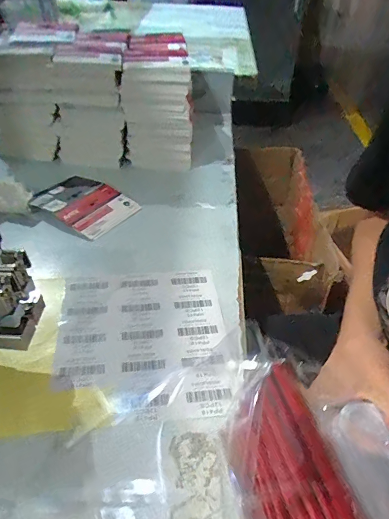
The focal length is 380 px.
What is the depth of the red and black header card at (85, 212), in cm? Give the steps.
Edge pixels: (30, 201), (140, 210)
Physical size ≈ 16.6 cm
Apparent size = sqrt((140 - 30)^2 + (210 - 201)^2) = 110 px
Depth = focal length * physical size / apparent size = 380 * 16.6 / 110 = 57.3 cm
